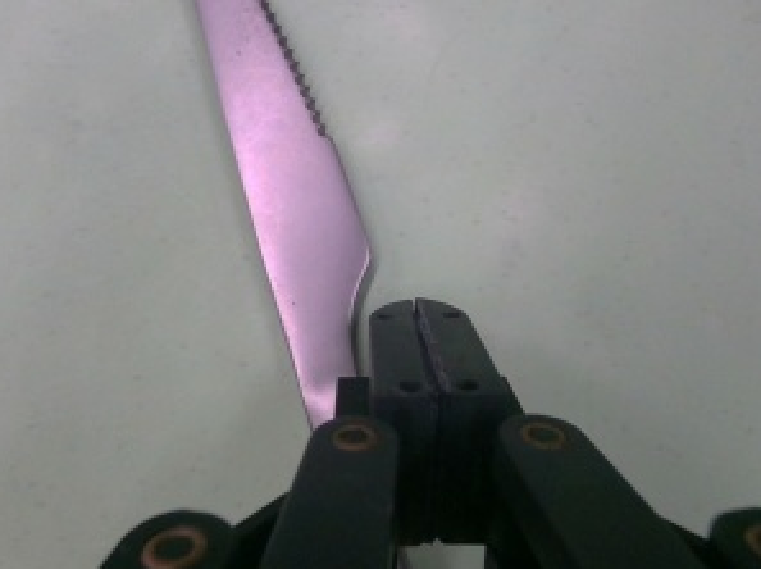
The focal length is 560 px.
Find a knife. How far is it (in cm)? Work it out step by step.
Pixel: (306, 221)
Edges: (252, 215), (348, 187)
Span in pixels = sqrt((348 - 252)**2 + (215 - 187)**2) = 100 px
True span ~ 2.1 cm
Distance from the camera = focal length * true span / span in pixels = 560 * 2.1 / 100 = 11.8 cm
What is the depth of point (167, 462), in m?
0.110
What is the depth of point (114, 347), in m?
0.112
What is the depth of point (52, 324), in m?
0.113
